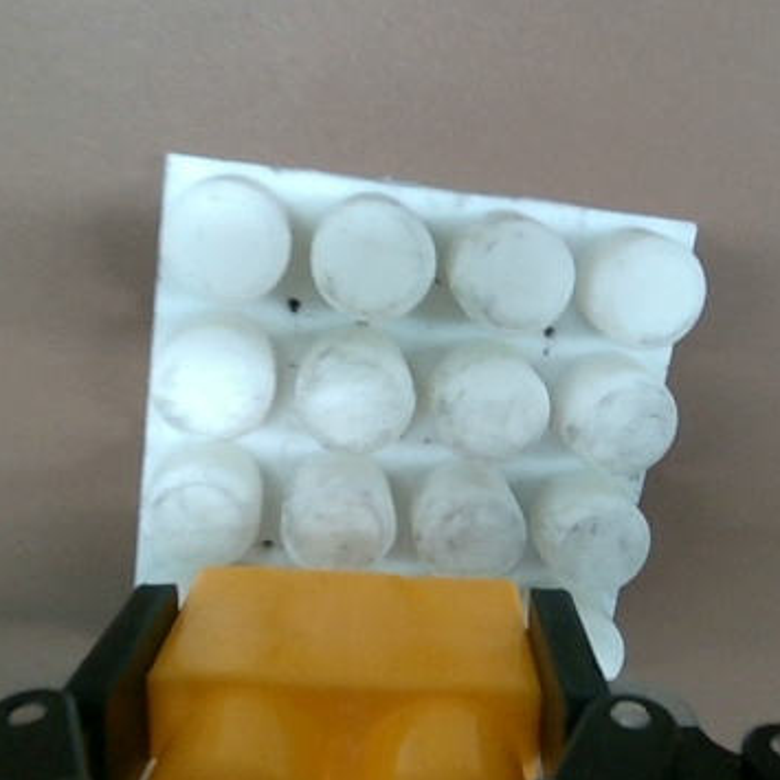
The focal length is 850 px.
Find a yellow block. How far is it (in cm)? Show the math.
Pixel: (315, 695)
Opposite edges: (150, 694), (539, 694)
Size in the image = 539 − 150 = 389 px
Physical size ≈ 6.0 cm
Depth = focal length × physical size / size in the image = 850 × 6.0 / 389 = 13.1 cm
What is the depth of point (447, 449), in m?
0.197
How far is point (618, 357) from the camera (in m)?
0.198
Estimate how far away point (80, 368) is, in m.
0.207
